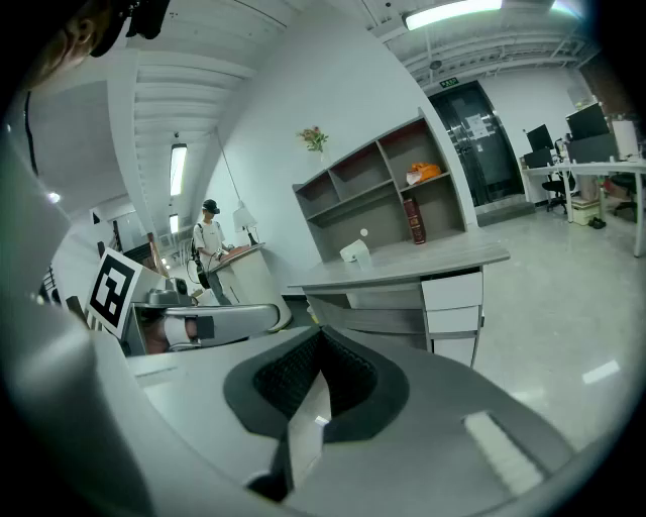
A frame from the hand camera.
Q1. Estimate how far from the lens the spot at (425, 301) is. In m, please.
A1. approx. 0.483 metres

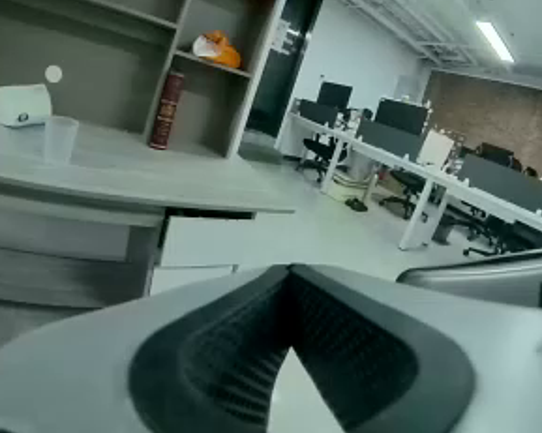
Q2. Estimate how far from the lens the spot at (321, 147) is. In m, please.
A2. approx. 3.685 metres

